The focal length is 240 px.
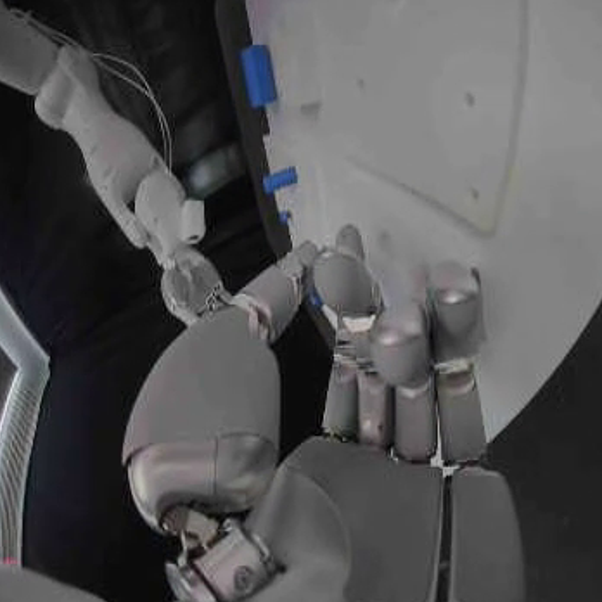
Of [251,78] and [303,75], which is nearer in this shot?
[303,75]

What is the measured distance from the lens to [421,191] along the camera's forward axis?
10.1 centimetres

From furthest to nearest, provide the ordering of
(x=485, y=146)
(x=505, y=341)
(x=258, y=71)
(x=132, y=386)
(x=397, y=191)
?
(x=132, y=386)
(x=258, y=71)
(x=397, y=191)
(x=505, y=341)
(x=485, y=146)

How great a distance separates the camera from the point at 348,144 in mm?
147

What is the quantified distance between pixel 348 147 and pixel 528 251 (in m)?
0.12

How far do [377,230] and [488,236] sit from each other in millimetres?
77

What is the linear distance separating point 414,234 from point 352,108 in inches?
2.98

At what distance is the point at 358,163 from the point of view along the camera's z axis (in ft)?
0.48

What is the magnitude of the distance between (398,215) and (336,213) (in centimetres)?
8.8

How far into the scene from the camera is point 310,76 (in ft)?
0.49

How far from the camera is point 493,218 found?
0.07 m

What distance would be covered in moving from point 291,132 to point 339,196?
10.6 cm

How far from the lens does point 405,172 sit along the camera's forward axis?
0.11 m

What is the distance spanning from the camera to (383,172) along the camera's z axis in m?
0.12

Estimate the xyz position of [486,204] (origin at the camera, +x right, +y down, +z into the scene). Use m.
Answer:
(0.071, -0.030, 0.070)

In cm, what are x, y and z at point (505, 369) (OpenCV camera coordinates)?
(10.3, 2.8, 8.8)

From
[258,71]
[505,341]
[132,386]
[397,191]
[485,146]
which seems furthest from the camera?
[132,386]

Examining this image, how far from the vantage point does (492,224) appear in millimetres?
71

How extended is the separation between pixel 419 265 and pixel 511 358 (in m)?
0.06

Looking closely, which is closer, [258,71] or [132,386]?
[258,71]

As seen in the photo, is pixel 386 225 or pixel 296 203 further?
pixel 296 203

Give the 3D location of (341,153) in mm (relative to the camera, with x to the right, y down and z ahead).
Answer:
(30, -89, 161)

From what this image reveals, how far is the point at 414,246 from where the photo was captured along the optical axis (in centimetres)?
12.0
